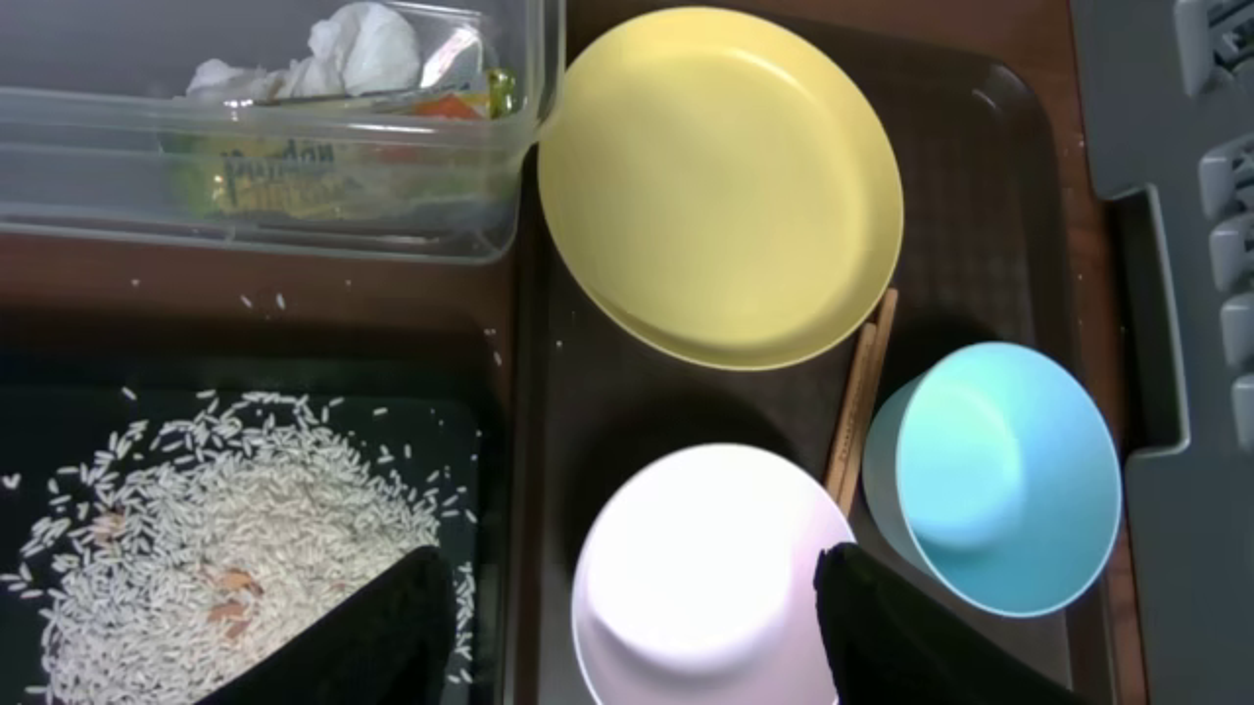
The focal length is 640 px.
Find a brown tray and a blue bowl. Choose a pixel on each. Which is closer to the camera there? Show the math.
Brown tray: at (624, 404), depth ≈ 29.3 cm
Blue bowl: at (990, 461), depth ≈ 32.6 cm
Compare the depths: 29.3 < 32.6
Answer: brown tray
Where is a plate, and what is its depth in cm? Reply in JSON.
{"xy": [720, 183], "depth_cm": 32.3}
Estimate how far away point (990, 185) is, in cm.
36.6
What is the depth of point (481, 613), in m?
0.262
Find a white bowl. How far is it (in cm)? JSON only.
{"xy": [694, 615], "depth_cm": 28.3}
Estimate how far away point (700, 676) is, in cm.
27.8
